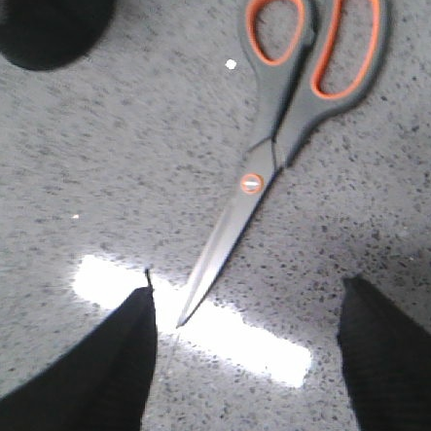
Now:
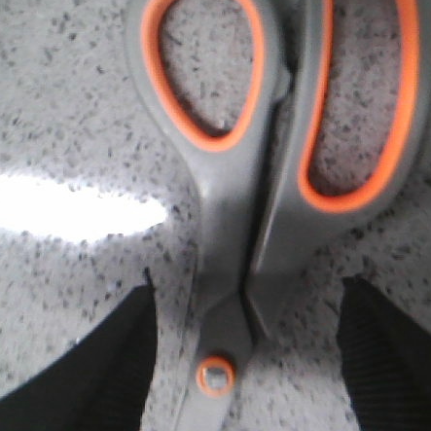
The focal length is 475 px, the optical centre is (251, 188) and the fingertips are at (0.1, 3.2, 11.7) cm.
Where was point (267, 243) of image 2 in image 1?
[290, 113]
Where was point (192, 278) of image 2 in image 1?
[248, 138]
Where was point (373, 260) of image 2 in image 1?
[348, 138]
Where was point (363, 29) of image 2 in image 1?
[356, 21]
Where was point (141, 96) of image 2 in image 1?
[241, 45]
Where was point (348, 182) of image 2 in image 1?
[338, 90]
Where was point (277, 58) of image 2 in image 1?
[309, 24]
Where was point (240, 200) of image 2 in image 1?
[280, 92]
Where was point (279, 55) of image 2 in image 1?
[310, 23]
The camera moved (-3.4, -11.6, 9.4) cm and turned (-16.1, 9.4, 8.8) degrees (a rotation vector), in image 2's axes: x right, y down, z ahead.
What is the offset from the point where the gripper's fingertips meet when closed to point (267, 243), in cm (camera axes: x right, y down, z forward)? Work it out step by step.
Same point in image 1: (290, 113)
Lens distortion: small
Without the rotation = (290, 113) rotated by (16.1, -9.4, -8.8) degrees = (188, -34)
Shift in y = -34 - 243 = -277 px
Pixels from centre = -34 - 188 = -222 px
Depth = (focal length * move down - pixels from centre * move ahead) / shift = (475 * (-11.6) - (-222) * 9.4) / (-277) = (-5510 - (-2086.8)) / (-277) = -3423.2 / (-277) = 12.4 cm
Right of the camera = (x - centre x) * depth / focal length = (267 - 251) * 12.4 / 475 = 0.4 cm
Down from the camera = (y - centre y) * depth / focal length = (243 - 188) * 12.4 / 475 = 1.4 cm
Offset = (right, down, depth) - fingertips = (0.4, 1.4, 12.4) - (0.1, 3.2, 11.7) = (0.3, -1.8, 0.7) cm
Between the fingers? maybe
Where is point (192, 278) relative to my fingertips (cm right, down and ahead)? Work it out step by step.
Same point in image 1: (248, 138)
Lens distortion: small
Without the rotation = (248, 138) rotated by (16.1, -9.4, -8.8) degrees = (147, 1)
Shift in y = 1 - 278 = -277 px
Pixels from centre = 1 - 188 = -187 px
Depth = (focal length * move down - pixels from centre * move ahead) / shift = (475 * (-11.6) - (-187) * 9.4) / (-277) = (-5510 - (-1757.8)) / (-277) = -3752.2 / (-277) = 13.5 cm
Right of the camera = (x - centre x) * depth / focal length = (192 - 251) * 13.5 / 475 = -1.7 cm
Down from the camera = (y - centre y) * depth / focal length = (278 - 188) * 13.5 / 475 = 2.6 cm
Offset = (right, down, depth) - fingertips = (-1.7, 2.6, 13.5) - (0.1, 3.2, 11.7) = (-1.8, -0.6, 1.8) cm
Between the fingers? no
